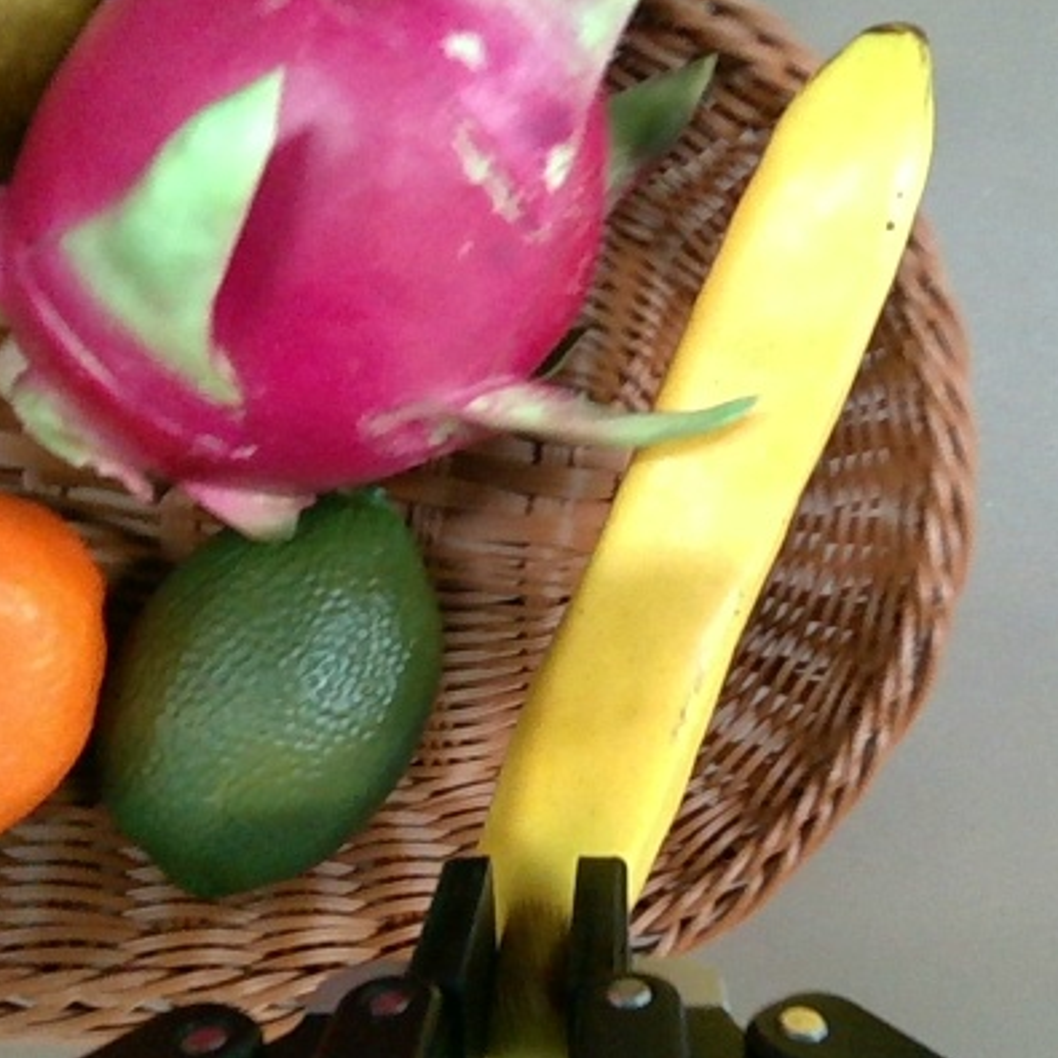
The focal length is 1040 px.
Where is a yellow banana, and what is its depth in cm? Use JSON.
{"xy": [614, 716], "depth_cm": 17.0}
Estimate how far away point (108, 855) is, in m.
0.22
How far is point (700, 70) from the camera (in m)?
0.22
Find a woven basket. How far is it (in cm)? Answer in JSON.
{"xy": [49, 930], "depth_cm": 20.5}
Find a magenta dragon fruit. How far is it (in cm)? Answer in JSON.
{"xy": [287, 242], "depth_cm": 15.2}
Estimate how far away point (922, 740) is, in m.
0.35
